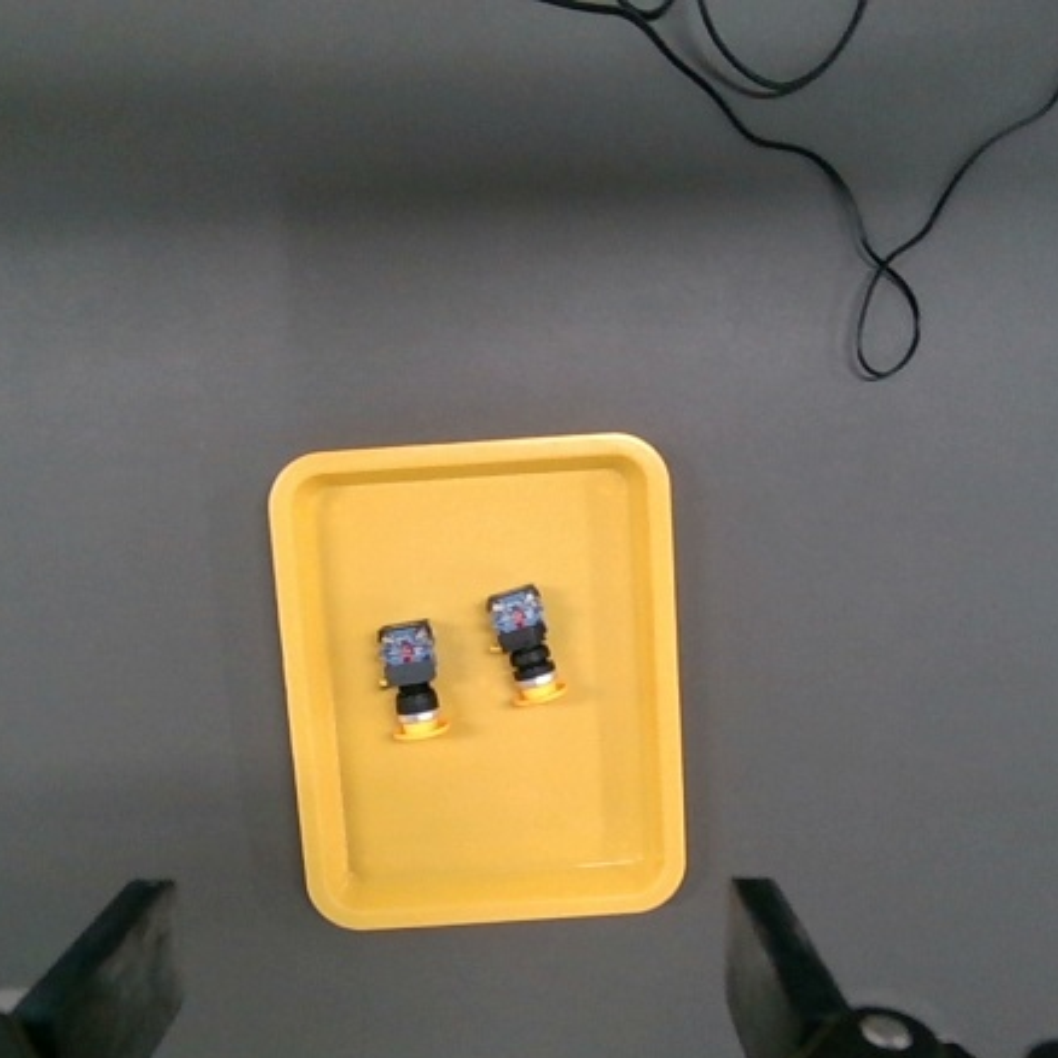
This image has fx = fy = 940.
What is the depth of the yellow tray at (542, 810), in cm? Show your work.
Actual size ≈ 33.3 cm
Edges: (466, 445), (496, 917)
Size in the image = √((496 - 466)² + (917 - 445)²) = 473 px
Depth = focal length × actual size / size in the image = 940 × 33.3 / 473 = 66.2 cm
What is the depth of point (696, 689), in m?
0.666
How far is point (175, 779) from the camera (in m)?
0.677
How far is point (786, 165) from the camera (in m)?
0.621
